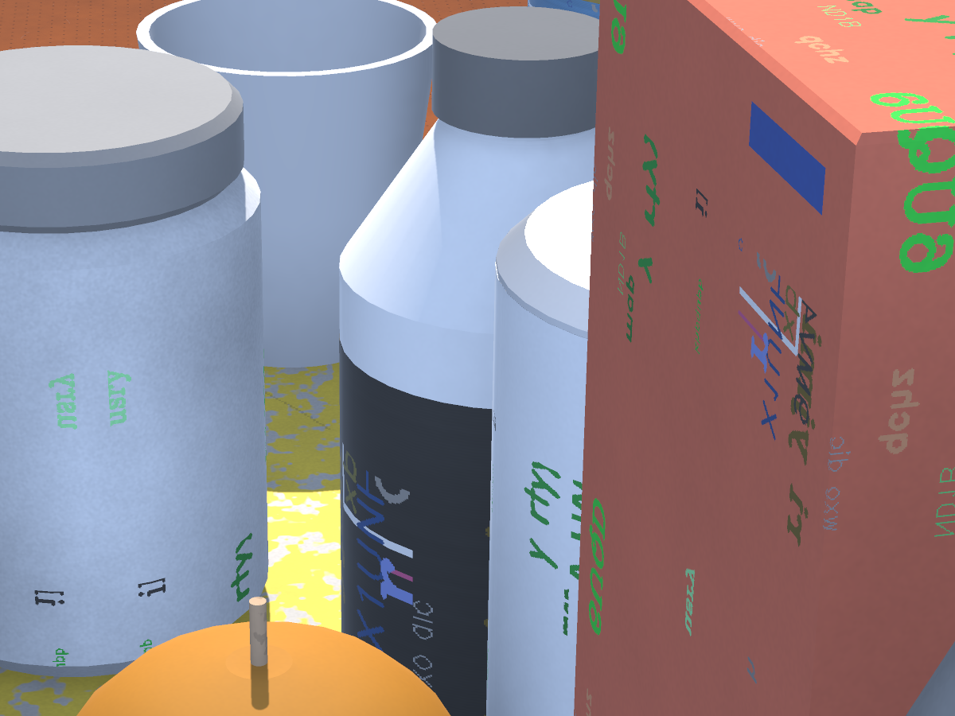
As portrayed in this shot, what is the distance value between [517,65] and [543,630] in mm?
93

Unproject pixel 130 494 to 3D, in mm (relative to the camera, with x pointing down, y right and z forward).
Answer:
(25, -64, 462)

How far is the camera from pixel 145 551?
1.535 ft

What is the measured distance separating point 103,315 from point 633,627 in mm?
181

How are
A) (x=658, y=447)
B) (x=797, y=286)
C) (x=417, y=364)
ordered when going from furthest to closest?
(x=417, y=364)
(x=658, y=447)
(x=797, y=286)

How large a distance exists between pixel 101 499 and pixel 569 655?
0.422ft

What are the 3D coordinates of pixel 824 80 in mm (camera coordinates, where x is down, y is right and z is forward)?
(-25, 31, 226)

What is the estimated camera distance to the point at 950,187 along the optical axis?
0.217 meters

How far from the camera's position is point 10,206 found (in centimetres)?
43.9

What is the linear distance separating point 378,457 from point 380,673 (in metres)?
0.058

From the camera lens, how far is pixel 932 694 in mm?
201

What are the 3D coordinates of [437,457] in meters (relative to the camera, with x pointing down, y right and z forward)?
(0.016, -0.007, 0.414)

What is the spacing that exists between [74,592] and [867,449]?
0.878 ft

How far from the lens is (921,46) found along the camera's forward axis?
236 mm

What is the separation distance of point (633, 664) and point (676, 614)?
0.77 inches

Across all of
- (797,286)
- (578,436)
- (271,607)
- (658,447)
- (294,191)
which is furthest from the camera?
(294,191)

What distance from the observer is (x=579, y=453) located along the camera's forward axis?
34.9 centimetres

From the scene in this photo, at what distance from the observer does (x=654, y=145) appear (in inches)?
10.47

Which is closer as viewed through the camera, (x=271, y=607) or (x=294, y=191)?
(x=271, y=607)

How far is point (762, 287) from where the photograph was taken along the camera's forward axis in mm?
238

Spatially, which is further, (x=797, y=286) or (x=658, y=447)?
(x=658, y=447)

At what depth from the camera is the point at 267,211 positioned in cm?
58.9

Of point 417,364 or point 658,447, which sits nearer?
point 658,447
